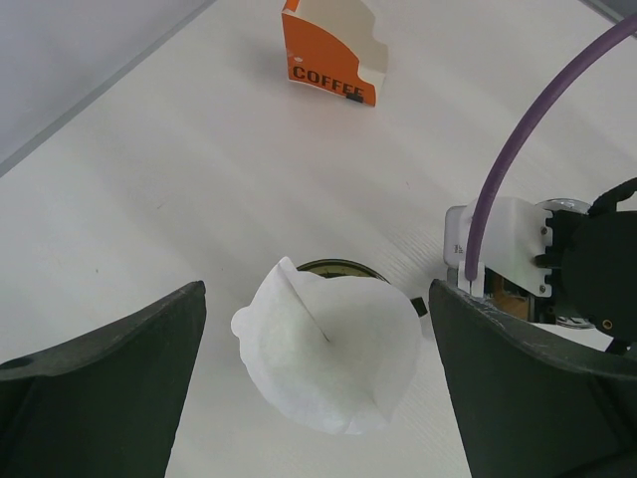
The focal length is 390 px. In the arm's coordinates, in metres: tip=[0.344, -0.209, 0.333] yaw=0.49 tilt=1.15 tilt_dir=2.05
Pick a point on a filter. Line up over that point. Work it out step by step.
Filter: pixel (328, 349)
Going straight down, the gripper lands at: (316, 319)
Error right in the picture ≈ 0.010 m
Error up in the picture ≈ -0.022 m
Picture right, in the arm's axes = (cos(yaw), sin(yaw)) = (cos(0.49), sin(0.49)) = (0.882, 0.471)
Picture up, in the arm's axes = (-sin(yaw), cos(yaw)) = (-0.471, 0.882)
Move = error right × picture right + error up × picture up = 0.010 × (0.882, 0.471) + (-0.022) × (-0.471, 0.882) = (0.019, -0.015) m
Target = tip + move = (0.344, -0.209) + (0.019, -0.015) = (0.363, -0.224) m
Length of the move = √(0.019² + (-0.015)²) = 0.024 m
Lined up to begin with (within 0.02 m)? 0.024 ≥ 0.02, so no
